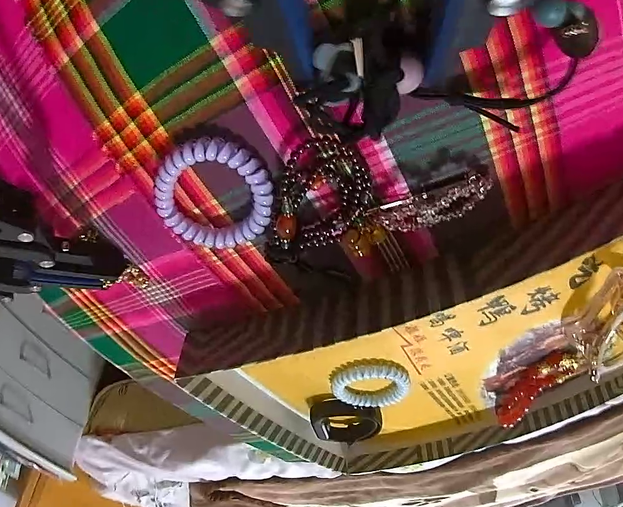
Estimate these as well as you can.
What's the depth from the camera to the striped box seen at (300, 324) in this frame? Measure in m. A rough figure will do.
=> 0.19 metres
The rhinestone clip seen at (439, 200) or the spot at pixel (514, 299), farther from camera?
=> the spot at pixel (514, 299)
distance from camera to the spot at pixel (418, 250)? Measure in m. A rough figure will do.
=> 0.18 metres
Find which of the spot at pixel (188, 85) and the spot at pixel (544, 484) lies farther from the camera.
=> the spot at pixel (544, 484)
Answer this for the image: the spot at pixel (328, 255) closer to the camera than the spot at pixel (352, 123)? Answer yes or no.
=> no
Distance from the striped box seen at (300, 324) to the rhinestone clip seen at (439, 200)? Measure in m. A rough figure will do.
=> 0.09 metres
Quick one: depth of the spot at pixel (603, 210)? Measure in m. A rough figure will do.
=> 0.13 metres
